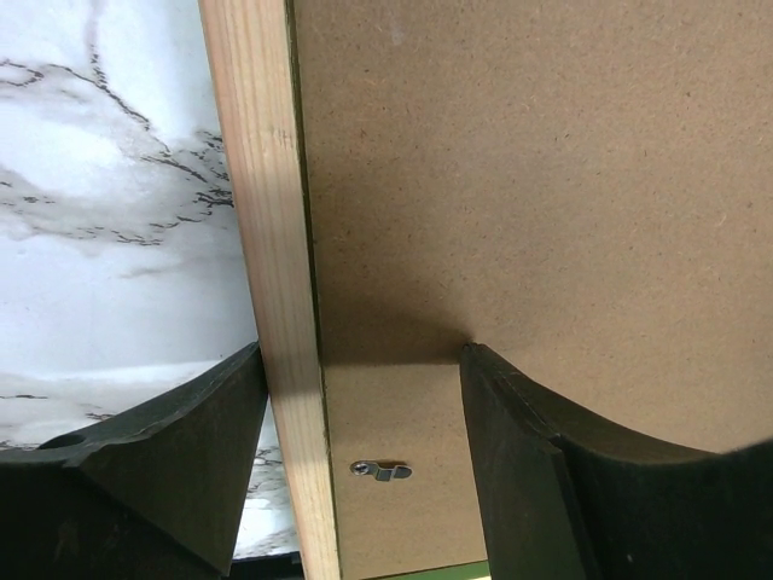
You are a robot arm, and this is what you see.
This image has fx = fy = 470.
What is the depth gap between the gripper fingertips and the marble, along the approach direction only? [m]

~0.005 m

How far should the hand move laterally to line up with the small metal clip? [m]

0.004 m to the right

side-to-side offset of the marble from fingertips
[m]

0.069 m to the left

